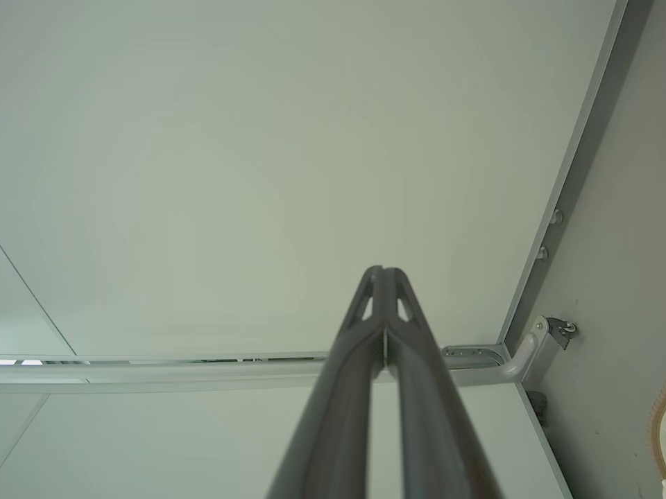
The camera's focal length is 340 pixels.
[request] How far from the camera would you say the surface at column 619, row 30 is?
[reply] 51.4 centimetres
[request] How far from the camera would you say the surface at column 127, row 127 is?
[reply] 58.2 centimetres
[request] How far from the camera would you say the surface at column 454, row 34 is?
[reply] 48.7 centimetres
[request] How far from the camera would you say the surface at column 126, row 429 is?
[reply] 72.5 centimetres
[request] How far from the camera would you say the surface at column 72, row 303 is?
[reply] 79.4 centimetres
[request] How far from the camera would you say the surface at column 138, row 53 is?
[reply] 52.2 centimetres
